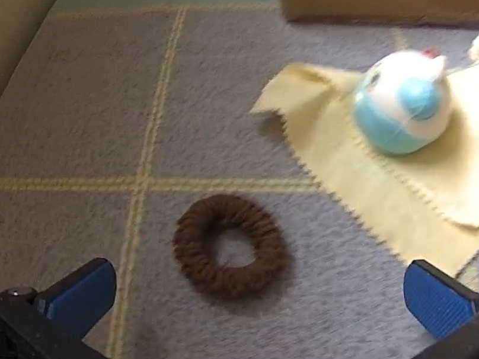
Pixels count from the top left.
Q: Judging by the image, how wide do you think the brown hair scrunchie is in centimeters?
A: 4.1 cm.
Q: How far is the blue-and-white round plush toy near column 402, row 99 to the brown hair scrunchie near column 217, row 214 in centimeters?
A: 9.0 cm.
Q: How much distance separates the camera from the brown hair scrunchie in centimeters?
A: 17.9 cm.
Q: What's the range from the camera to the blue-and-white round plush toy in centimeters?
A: 17.7 cm.
